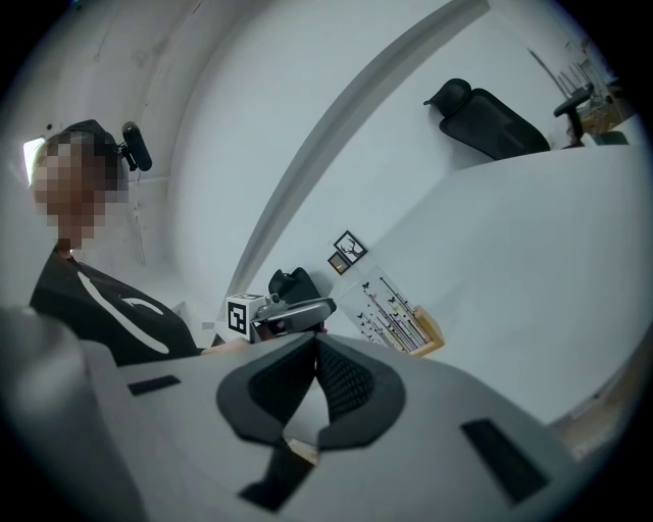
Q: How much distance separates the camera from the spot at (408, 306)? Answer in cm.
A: 18.4 cm
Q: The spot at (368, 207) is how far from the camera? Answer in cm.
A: 81.3 cm
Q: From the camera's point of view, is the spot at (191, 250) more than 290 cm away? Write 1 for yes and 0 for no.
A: 0
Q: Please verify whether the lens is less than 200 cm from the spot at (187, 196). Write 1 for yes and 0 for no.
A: 1
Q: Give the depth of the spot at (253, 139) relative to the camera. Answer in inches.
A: 29.7 in
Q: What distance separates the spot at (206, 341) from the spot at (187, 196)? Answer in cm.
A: 226.6 cm
